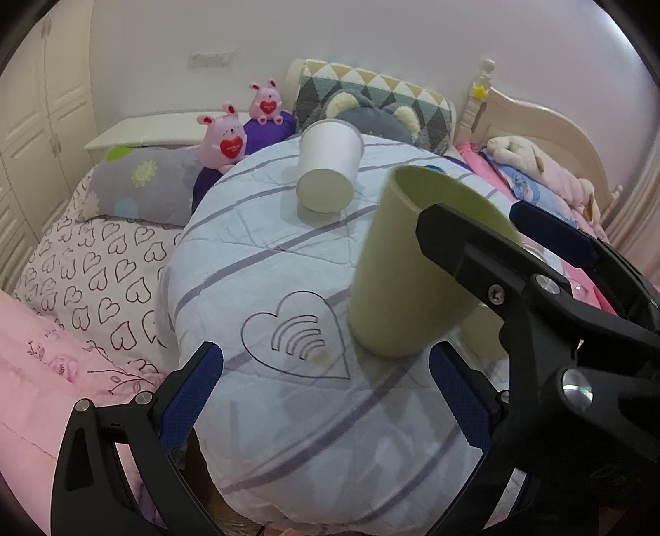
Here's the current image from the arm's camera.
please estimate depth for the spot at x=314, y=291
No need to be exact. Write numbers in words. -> eighteen centimetres
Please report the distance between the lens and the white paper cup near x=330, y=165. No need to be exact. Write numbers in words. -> twenty-one centimetres
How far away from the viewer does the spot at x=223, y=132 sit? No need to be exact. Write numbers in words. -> forty-six centimetres
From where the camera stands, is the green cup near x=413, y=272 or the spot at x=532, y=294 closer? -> the spot at x=532, y=294
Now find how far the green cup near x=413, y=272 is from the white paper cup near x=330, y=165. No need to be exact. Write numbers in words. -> fourteen centimetres
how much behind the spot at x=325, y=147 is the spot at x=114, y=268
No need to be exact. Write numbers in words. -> thirty-eight centimetres
